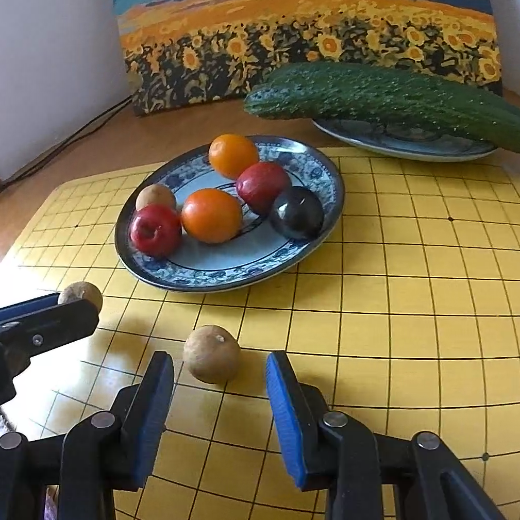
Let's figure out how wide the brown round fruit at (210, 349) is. ~2.3 cm.
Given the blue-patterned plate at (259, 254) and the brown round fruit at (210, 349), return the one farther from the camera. The blue-patterned plate.
